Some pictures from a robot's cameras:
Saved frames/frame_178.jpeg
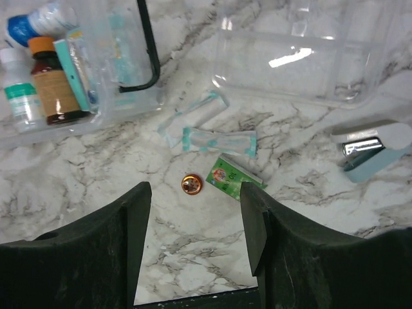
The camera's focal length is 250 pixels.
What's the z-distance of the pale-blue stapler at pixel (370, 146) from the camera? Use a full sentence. The distance from the camera to the pale-blue stapler at pixel (370, 146) is 240 mm.
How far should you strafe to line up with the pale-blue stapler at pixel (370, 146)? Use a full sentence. Laterally, the pale-blue stapler at pixel (370, 146) lies away from the gripper tips by 164 mm to the right.
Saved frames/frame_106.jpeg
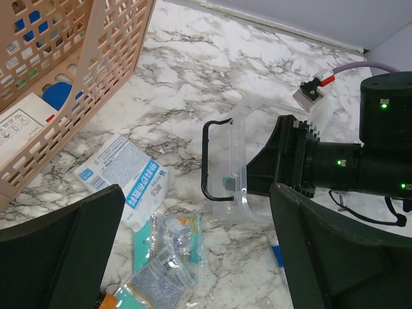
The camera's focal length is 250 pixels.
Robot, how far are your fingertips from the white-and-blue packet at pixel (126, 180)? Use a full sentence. The separation between the fingertips and the white-and-blue packet at pixel (126, 180) measures 217 mm.
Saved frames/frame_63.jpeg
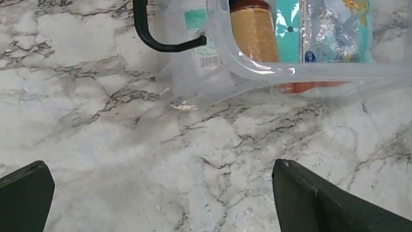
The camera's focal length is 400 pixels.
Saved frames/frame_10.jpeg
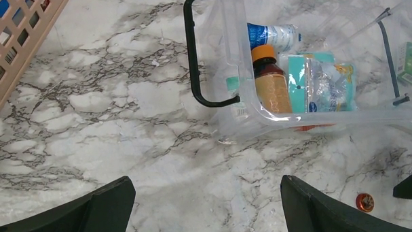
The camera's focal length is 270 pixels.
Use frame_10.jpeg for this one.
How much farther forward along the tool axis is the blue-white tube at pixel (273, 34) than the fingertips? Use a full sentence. Counting only the direction the gripper points, the blue-white tube at pixel (273, 34) is ahead of the jaw tips by 230 mm.
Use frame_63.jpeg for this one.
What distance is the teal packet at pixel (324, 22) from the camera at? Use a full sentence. Along the camera's viewing axis, the teal packet at pixel (324, 22) is 332 mm out.
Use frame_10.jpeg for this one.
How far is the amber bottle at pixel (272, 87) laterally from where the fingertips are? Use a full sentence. Relative to the jaws, the side-to-side position of the amber bottle at pixel (272, 87) is 67 mm to the right.
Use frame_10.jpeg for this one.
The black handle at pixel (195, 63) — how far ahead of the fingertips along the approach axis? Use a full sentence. The forward distance from the fingertips along the gripper's axis to the black handle at pixel (195, 63) is 123 mm.
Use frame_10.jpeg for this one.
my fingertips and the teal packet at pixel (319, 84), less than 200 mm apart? No
